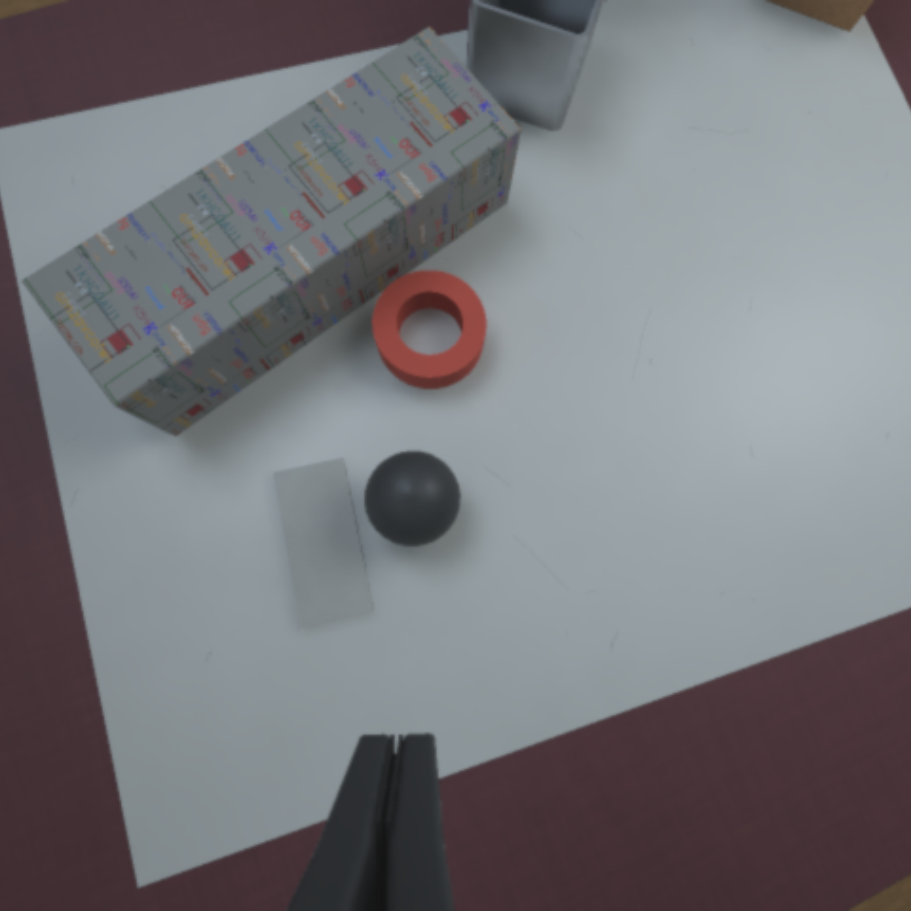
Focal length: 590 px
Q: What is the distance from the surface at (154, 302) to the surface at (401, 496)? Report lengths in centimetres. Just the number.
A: 12.6
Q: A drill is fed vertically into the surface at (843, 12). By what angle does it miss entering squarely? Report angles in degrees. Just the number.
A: 90
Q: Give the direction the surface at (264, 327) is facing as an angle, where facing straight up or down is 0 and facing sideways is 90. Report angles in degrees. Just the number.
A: 90
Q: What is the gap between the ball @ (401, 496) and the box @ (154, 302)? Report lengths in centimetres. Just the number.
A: 7.5
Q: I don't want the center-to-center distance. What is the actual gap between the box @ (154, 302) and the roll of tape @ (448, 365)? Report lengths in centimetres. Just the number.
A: 0.7
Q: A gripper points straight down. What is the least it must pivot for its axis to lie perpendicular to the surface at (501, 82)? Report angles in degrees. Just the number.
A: 90
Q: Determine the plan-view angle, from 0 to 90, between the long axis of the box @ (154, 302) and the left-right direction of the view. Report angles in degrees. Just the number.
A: 39
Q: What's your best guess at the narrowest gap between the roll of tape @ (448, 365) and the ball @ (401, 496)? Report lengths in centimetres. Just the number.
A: 3.6
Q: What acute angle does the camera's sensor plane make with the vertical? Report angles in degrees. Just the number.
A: 79
